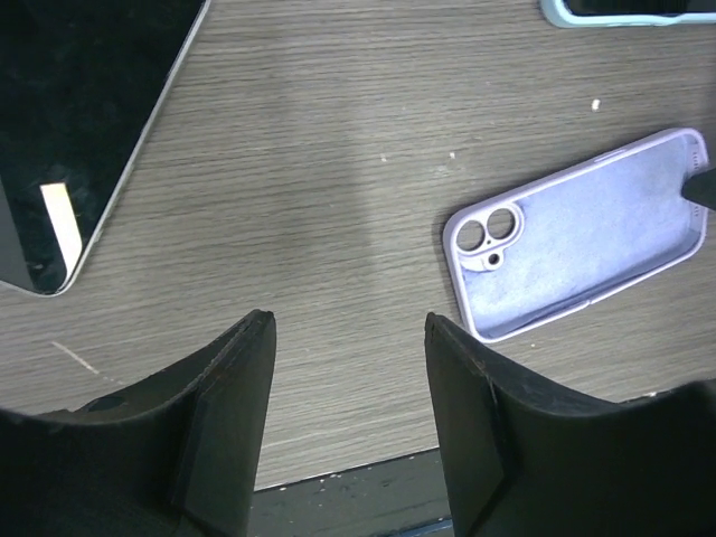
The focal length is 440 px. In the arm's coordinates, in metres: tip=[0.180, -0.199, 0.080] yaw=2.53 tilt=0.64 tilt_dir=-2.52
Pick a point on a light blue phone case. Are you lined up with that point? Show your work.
Light blue phone case: at (565, 19)
Spot straight below the gripper: (317, 270)
Error right in the picture: about 0.111 m
Error up in the picture: about 0.113 m
Picture right, in the arm's axes = (cos(yaw), sin(yaw)) = (cos(2.53), sin(2.53)) = (-0.819, 0.574)
Picture up, in the arm's axes = (-sin(yaw), cos(yaw)) = (-0.574, -0.819)
Move = error right * picture right + error up * picture up = 0.111 * (-0.819, 0.574) + 0.113 * (-0.574, -0.819) = (-0.156, -0.029) m
Goal = tip + move = (0.180, -0.199) + (-0.156, -0.029) = (0.024, -0.228) m
Distance to move = sqrt((-0.156)^2 + (-0.029)^2) = 0.159 m
Lined up (within 0.02 m)? 0.159 >= 0.02, so no
